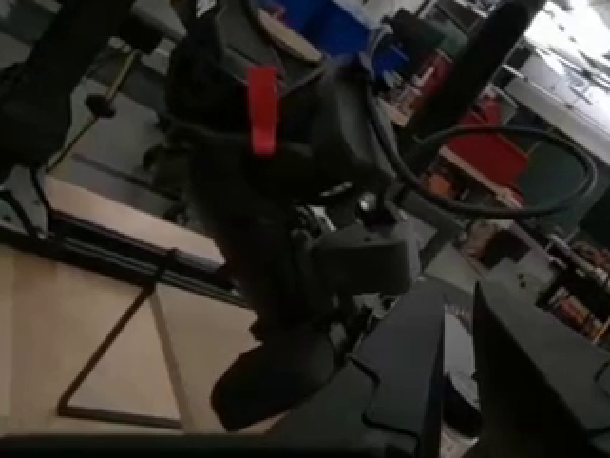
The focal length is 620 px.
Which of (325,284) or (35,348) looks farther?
(35,348)

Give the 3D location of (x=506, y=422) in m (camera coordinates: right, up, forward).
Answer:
(0.029, -0.027, 0.086)

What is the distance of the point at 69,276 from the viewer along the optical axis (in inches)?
28.90

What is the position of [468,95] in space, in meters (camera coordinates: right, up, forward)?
(0.509, 0.414, 1.860)

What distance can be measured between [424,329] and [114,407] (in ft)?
1.91

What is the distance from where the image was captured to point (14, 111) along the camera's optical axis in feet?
2.03

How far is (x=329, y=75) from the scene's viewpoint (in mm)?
341

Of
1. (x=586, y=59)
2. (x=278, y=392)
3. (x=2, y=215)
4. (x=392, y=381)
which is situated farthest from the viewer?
(x=586, y=59)

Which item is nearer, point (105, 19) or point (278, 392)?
point (278, 392)

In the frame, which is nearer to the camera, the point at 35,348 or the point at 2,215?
the point at 35,348

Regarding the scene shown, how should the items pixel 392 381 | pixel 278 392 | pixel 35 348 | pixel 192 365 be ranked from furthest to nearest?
pixel 35 348 > pixel 192 365 > pixel 278 392 > pixel 392 381

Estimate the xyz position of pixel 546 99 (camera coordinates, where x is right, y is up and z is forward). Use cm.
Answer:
(202.4, 108.3, 492.3)

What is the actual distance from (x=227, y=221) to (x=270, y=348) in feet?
0.26

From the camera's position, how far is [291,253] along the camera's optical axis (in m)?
0.37

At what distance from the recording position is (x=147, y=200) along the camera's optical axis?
286.1 centimetres

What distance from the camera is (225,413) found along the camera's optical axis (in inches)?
13.09

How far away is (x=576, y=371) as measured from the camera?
0.07m

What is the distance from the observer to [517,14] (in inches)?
69.28

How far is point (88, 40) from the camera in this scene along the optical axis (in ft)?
1.96

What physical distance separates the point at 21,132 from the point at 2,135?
1.7 centimetres

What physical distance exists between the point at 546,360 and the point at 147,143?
3480 mm

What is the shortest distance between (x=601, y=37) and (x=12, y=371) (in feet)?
17.18

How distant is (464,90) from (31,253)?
1453mm
